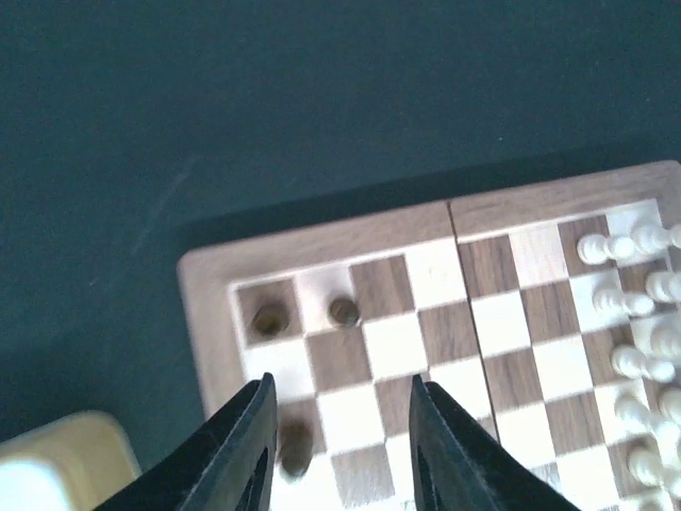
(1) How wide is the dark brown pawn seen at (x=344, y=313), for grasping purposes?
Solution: The breadth of the dark brown pawn seen at (x=344, y=313) is about 15 mm.
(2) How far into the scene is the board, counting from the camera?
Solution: Seen from the camera, the board lies at a depth of 221 mm.
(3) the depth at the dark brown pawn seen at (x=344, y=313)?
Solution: As far as I can tell, the dark brown pawn seen at (x=344, y=313) is 211 mm from the camera.
